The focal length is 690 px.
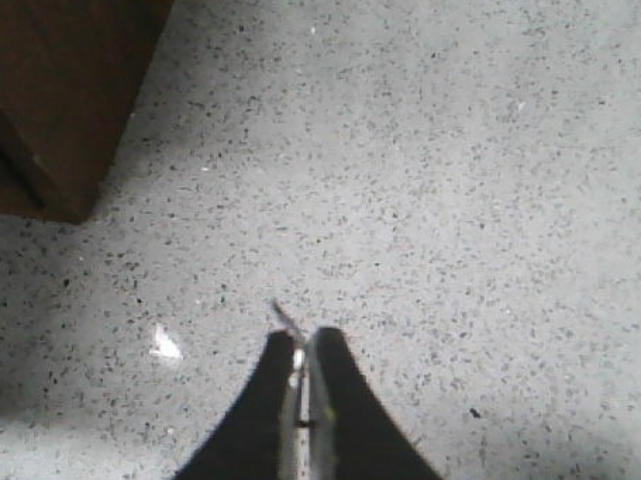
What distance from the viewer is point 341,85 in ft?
1.037

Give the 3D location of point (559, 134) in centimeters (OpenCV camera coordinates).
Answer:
(10.5, -4.6, 30.2)

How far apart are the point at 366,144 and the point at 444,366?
0.333 ft

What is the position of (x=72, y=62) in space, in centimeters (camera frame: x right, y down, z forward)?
(-8.9, -6.3, 24.3)

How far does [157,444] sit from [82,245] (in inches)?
3.42

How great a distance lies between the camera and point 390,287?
0.273m

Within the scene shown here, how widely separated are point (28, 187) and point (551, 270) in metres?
0.203

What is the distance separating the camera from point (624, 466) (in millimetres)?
245

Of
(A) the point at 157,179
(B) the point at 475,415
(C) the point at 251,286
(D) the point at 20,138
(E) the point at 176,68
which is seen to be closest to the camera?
(D) the point at 20,138

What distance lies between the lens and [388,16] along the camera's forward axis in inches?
13.16

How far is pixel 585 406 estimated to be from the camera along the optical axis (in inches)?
9.98

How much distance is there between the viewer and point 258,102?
0.313 metres

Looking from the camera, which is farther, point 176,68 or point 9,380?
point 176,68

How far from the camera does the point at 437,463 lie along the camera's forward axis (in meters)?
0.246

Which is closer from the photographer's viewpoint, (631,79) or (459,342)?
(459,342)

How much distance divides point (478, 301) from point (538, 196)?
2.17 inches

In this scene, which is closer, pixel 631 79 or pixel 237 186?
pixel 237 186

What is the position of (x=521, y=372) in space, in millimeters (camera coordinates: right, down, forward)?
(74, 48, 259)

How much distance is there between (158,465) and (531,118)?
209 mm

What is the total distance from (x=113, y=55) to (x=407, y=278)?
0.149 m

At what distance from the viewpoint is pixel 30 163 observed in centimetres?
23.6

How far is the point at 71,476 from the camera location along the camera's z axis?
0.247m

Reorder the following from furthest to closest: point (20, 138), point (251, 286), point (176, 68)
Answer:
point (176, 68) → point (251, 286) → point (20, 138)
